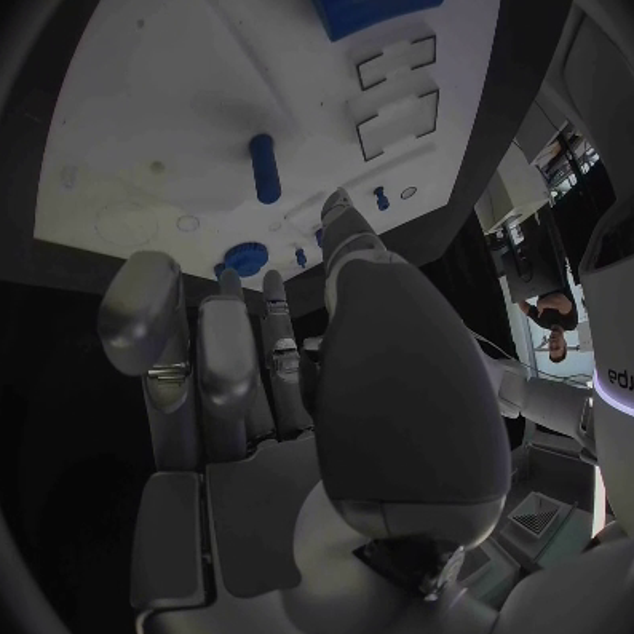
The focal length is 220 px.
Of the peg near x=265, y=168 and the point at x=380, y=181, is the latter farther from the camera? Yep
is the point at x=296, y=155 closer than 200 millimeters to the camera Yep
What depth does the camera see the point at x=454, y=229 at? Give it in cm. 44.3 centimeters
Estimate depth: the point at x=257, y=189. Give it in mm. 121 millimeters
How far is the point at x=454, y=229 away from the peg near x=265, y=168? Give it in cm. 49.8 centimeters
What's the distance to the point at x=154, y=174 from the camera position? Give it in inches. 4.3 inches
